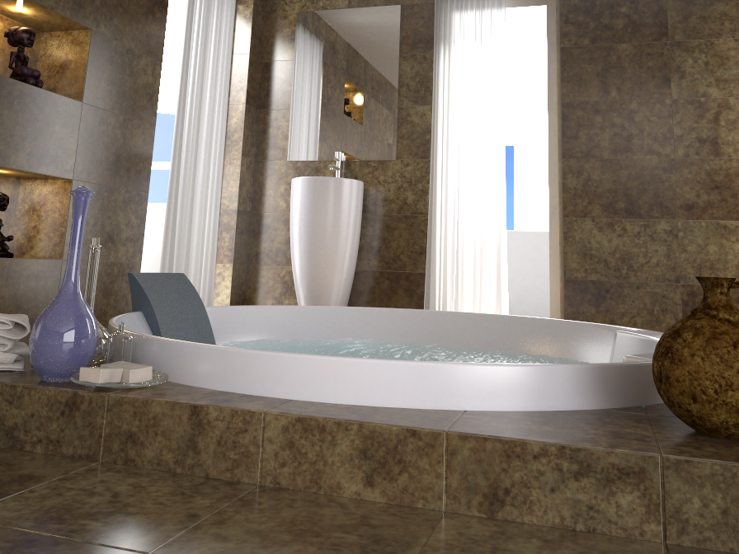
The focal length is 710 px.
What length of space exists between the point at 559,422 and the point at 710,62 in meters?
3.48

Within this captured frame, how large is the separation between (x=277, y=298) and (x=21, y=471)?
3.47 meters

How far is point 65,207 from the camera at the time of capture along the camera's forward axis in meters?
3.21

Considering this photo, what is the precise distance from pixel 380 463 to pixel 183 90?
3.10 metres

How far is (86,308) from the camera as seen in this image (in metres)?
1.59

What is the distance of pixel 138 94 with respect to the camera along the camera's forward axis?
11.8 feet

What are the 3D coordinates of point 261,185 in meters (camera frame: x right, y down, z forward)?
(-0.75, -0.62, 4.90)

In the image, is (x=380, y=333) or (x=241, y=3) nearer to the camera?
(x=380, y=333)

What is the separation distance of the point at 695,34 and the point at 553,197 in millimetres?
1295

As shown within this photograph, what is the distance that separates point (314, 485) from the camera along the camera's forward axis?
1.35m

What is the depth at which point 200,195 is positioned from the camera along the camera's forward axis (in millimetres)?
4197

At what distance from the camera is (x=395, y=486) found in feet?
4.28

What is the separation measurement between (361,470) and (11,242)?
8.51ft

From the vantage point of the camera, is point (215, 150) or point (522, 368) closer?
point (522, 368)

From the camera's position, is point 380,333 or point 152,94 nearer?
point 380,333

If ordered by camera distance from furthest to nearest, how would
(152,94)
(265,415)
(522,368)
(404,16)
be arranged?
(404,16) → (152,94) → (522,368) → (265,415)

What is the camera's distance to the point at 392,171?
15.2 ft

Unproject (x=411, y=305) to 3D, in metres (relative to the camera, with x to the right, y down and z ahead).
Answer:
(0.26, 0.17, 4.59)

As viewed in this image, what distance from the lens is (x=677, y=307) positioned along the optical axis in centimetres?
413

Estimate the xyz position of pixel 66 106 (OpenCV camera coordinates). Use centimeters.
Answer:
(-136, -75, 311)

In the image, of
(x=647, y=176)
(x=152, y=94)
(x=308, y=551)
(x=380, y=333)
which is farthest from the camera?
(x=647, y=176)

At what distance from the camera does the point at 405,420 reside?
4.42 ft

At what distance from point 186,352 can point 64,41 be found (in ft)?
7.58
